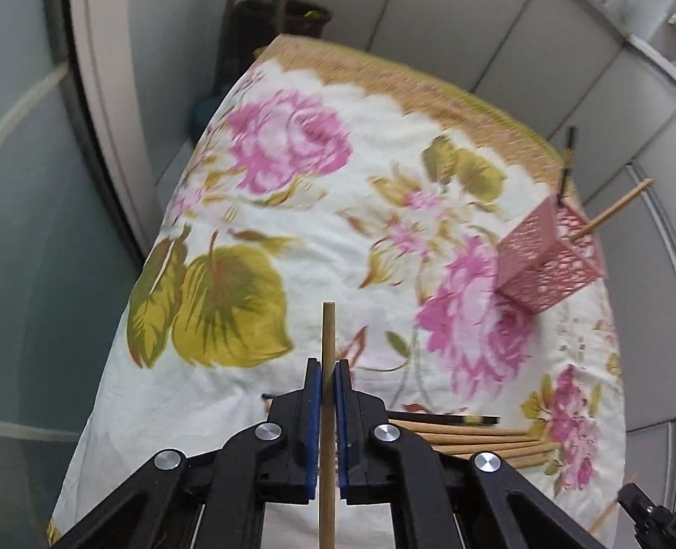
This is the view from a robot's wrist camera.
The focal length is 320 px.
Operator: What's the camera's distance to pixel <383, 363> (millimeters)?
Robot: I'd estimate 249 millimeters.
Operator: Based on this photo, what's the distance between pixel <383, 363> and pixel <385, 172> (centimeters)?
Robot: The distance is about 21.9 centimeters.
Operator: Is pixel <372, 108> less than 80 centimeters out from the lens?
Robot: yes
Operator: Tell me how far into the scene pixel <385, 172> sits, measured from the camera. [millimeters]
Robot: About 359 millimeters.
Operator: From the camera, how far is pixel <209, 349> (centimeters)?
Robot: It's roughly 21.3 centimeters from the lens.
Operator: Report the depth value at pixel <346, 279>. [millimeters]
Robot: Roughly 278 millimeters.
